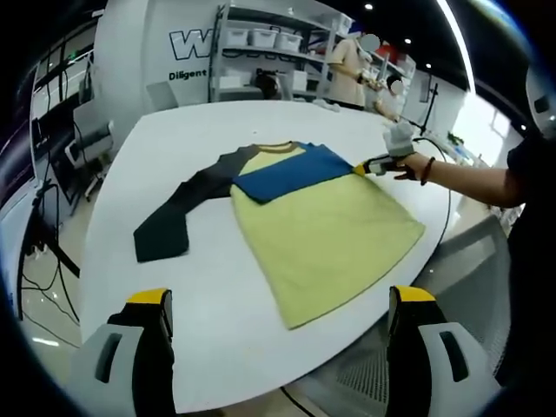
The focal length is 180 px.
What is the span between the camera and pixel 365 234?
0.996ft

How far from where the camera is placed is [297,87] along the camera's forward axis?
86.23 inches

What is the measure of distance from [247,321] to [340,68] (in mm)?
1859

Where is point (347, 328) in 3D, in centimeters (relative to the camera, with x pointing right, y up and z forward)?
(8.0, -14.8, 18.2)

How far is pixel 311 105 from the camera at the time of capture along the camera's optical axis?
1149mm

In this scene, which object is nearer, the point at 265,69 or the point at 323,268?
the point at 323,268

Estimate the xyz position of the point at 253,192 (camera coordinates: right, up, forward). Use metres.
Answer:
(-0.053, 0.030, 0.335)

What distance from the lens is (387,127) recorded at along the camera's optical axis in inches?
45.50

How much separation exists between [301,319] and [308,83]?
3.131 metres

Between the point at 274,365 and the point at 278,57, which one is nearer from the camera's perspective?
the point at 274,365

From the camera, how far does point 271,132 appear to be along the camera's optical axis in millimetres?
599

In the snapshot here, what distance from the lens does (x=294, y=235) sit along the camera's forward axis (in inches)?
11.06

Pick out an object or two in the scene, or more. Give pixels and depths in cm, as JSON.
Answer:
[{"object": "long-sleeved shirt", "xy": [326, 235], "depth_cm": 29.0}, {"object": "big white counter", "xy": [218, 305], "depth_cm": 18.7}]

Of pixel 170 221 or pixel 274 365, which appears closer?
pixel 274 365

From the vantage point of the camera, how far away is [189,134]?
530mm

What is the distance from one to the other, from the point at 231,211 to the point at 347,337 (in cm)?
25.8

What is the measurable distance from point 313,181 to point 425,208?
13.47 inches

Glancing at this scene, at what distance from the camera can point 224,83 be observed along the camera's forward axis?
1657 millimetres
